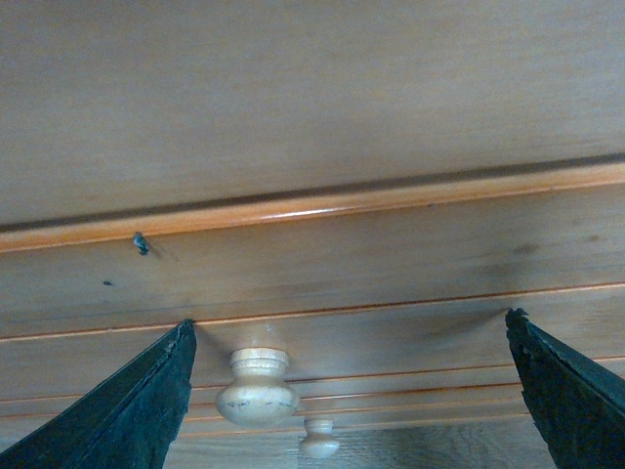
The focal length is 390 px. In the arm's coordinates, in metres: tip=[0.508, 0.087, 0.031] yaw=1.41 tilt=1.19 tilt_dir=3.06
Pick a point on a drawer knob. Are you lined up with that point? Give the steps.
Drawer knob: pixel (256, 387)
Where the gripper would land if lowered straight down: (343, 326)
Offset right in the image ≈ -0.025 m
Offset up in the image ≈ -0.011 m
Image right, in the arm's axes = (cos(yaw), sin(yaw)) = (cos(1.41), sin(1.41)) = (0.160, 0.987)
Image up, in the arm's axes = (-sin(yaw), cos(yaw)) = (-0.987, 0.160)
Move = offset right · image right + offset up · image up = -0.025 · (0.160, 0.987) + (-0.011) · (-0.987, 0.160) = (0.007, -0.026) m
New position = tip + move = (0.508, 0.087) + (0.007, -0.026) = (0.515, 0.061) m
Length of the move = √(0.007² + (-0.026)²) = 0.027 m
Lined up (within 0.02 m)? 0.027 ≥ 0.02, so no
